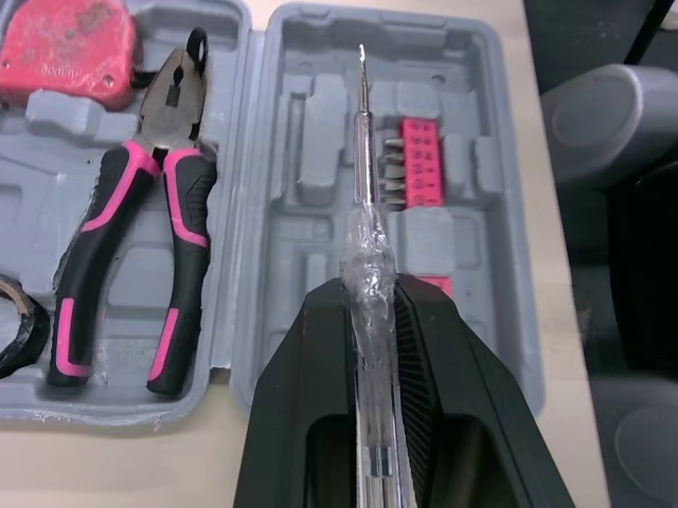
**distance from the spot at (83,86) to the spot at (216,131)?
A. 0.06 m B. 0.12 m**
A. 0.06 m

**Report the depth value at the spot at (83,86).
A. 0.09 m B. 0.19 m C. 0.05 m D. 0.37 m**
B. 0.19 m

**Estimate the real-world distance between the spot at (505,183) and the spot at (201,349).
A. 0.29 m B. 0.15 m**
B. 0.15 m

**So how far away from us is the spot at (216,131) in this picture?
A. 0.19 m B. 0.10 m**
A. 0.19 m

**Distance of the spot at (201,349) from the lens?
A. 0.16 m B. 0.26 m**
A. 0.16 m

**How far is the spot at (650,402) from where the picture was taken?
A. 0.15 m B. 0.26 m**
B. 0.26 m

